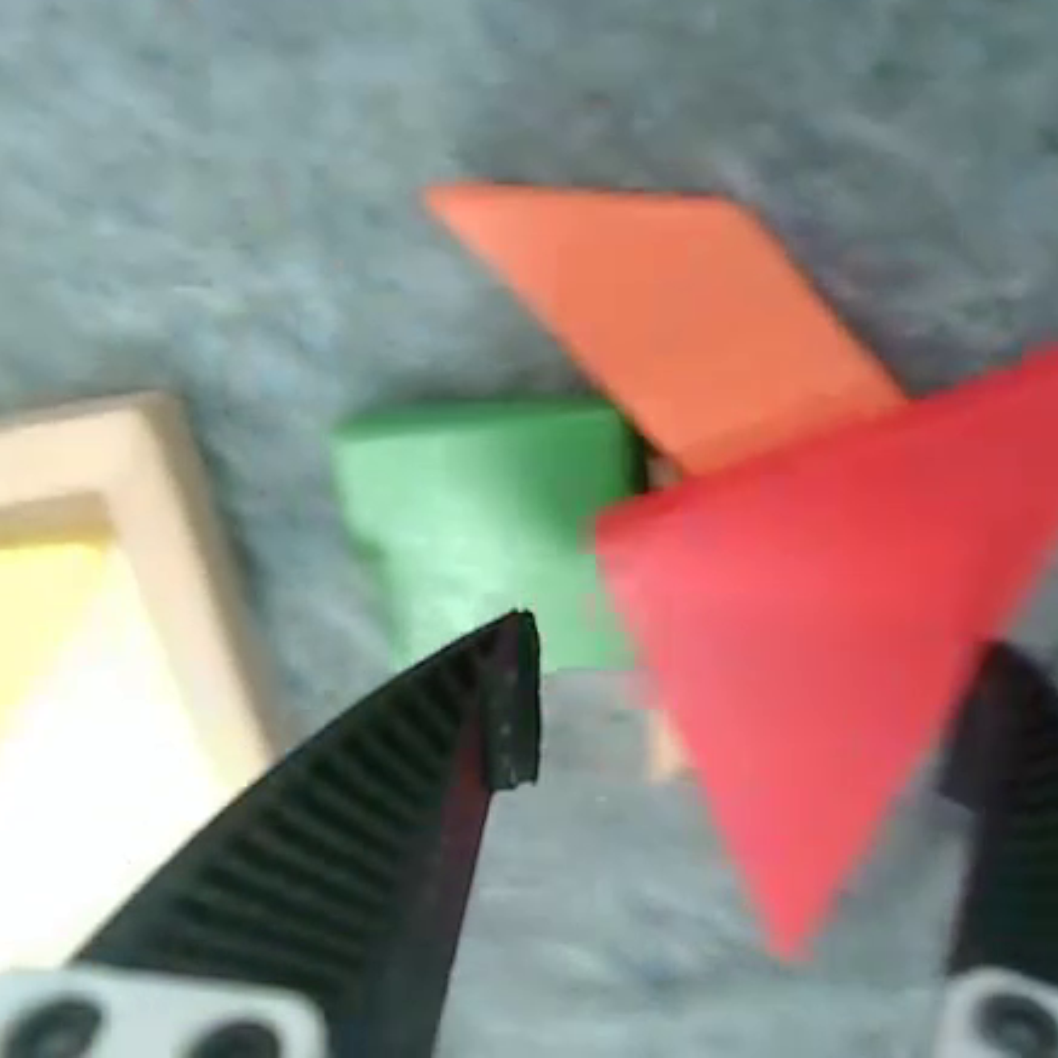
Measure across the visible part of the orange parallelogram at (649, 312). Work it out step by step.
True span ≈ 2.5 cm
Endpoints: (588, 371), (751, 216)
Apparent span = √((751 − 588)² + (371 − 216)²) = 225 px
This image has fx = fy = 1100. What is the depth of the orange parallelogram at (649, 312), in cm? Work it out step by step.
Depth = focal length × true span ÷ apparent span = 1100 × 2.5 ÷ 225 = 12.2 cm
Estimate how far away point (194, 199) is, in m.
0.132
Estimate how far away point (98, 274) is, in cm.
13.6
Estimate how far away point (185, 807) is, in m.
0.163
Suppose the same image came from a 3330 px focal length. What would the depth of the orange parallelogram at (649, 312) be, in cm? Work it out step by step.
Depth = focal length × true span ÷ apparent span = 3330 × 2.5 ÷ 225 = 37.0 cm
